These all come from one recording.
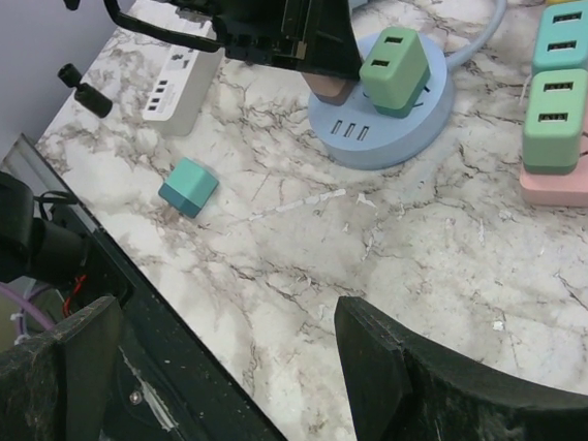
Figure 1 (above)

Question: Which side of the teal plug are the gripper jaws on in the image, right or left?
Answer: right

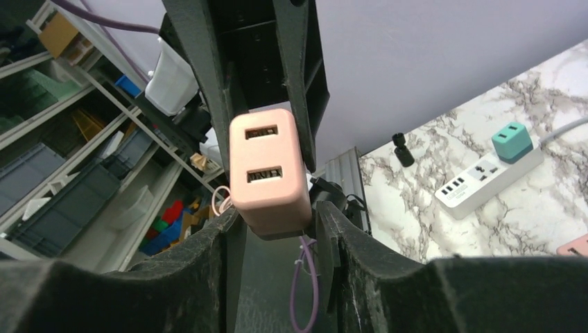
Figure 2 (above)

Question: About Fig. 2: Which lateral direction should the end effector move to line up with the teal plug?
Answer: right

